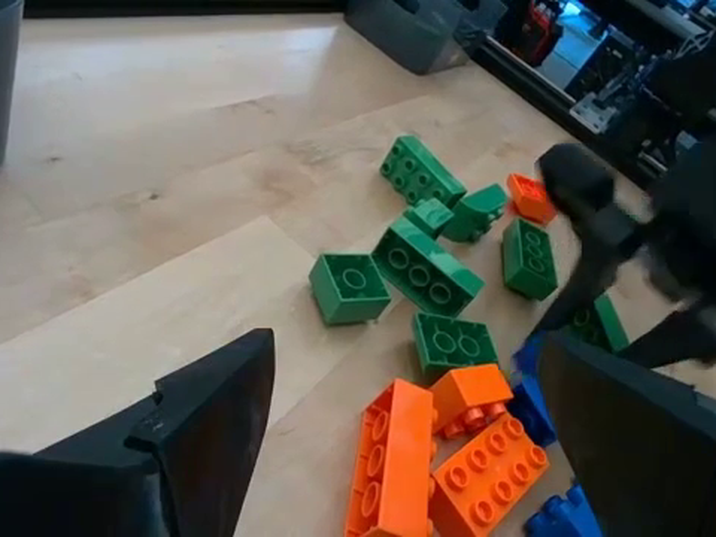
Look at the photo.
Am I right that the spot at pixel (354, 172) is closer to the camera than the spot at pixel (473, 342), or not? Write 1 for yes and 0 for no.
0

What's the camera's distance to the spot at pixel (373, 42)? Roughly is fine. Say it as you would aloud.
fifty-seven centimetres

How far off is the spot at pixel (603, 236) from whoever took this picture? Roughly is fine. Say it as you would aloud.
twenty-six centimetres

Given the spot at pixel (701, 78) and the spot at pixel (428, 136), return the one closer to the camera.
the spot at pixel (428, 136)

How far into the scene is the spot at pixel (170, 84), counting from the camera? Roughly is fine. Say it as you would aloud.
thirty-four centimetres

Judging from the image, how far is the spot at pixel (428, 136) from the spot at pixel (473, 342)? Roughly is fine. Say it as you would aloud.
twenty-seven centimetres

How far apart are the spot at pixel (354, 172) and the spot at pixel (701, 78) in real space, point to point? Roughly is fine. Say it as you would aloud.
forty-seven centimetres

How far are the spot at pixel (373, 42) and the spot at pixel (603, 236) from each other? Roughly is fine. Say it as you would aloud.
forty-two centimetres

